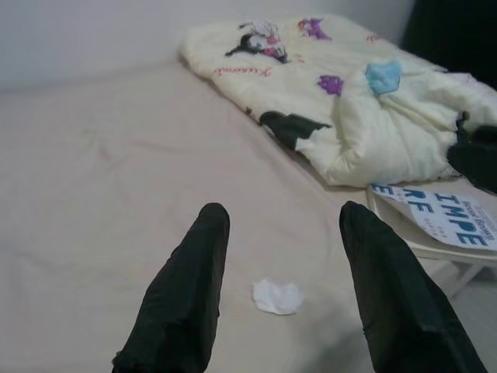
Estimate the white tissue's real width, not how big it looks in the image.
4.7 cm
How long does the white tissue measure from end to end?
7.4 cm
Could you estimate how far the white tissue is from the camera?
45.7 cm
